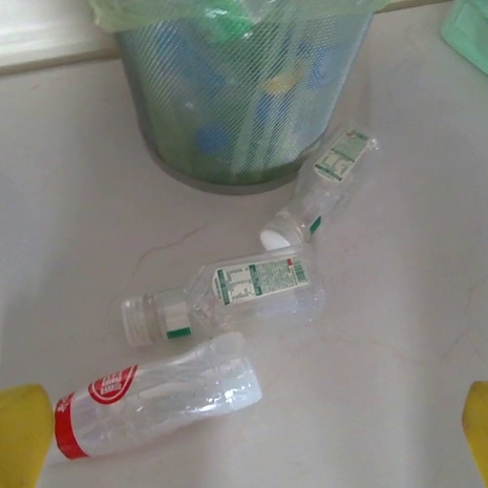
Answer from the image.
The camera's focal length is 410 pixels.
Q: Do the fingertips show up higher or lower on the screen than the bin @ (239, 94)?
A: lower
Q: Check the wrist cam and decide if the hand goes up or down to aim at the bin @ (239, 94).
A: up
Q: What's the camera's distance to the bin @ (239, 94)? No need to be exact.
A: 33 cm
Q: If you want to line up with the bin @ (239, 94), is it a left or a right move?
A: left
